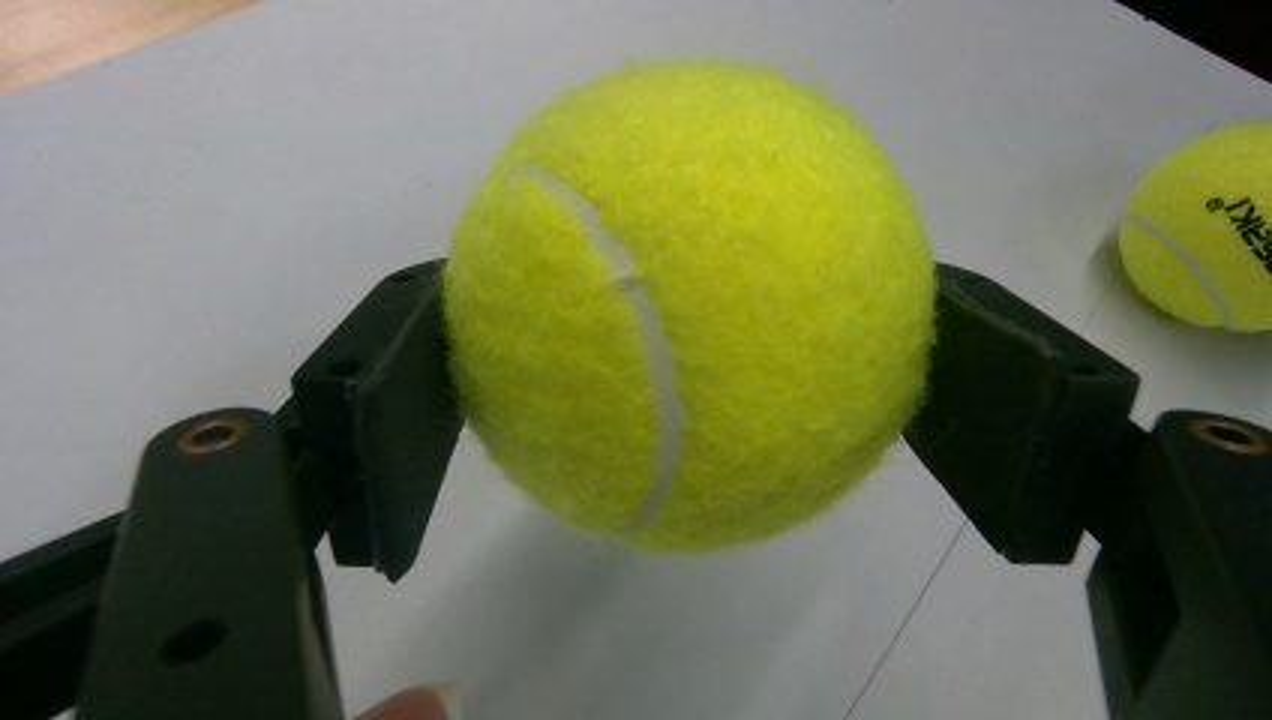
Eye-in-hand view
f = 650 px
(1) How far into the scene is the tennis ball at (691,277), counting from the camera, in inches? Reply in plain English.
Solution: The tennis ball at (691,277) sits about 3.0 inches away.
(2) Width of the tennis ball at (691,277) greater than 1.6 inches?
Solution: Yes
